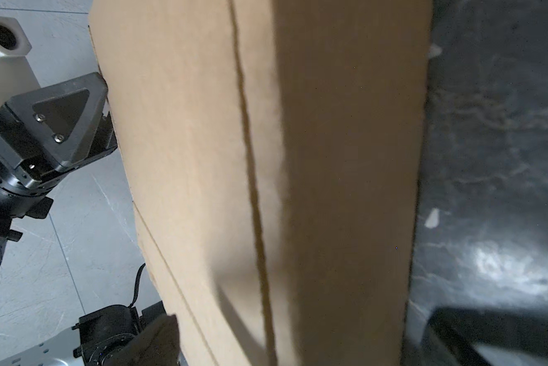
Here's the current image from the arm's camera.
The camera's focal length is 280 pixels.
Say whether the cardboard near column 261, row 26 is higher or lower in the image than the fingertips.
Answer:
higher
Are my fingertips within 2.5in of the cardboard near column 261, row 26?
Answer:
no
